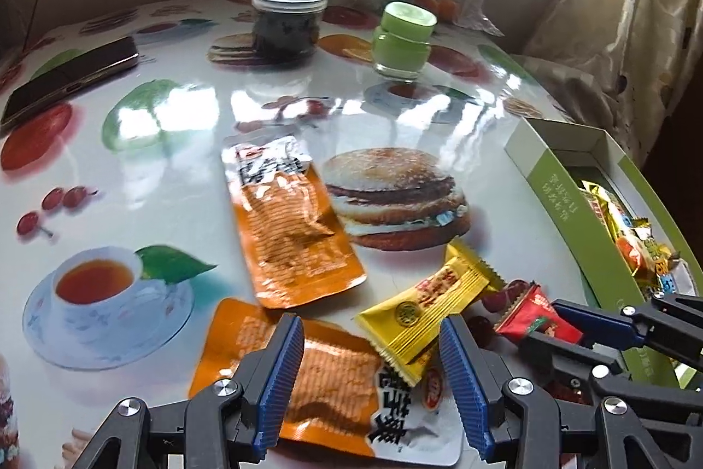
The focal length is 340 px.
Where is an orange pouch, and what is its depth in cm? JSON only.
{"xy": [299, 255], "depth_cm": 16.3}
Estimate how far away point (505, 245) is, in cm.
20.4
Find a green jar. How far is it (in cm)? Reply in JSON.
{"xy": [399, 45], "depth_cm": 26.8}
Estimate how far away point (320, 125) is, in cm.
22.8
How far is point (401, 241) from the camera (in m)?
0.188
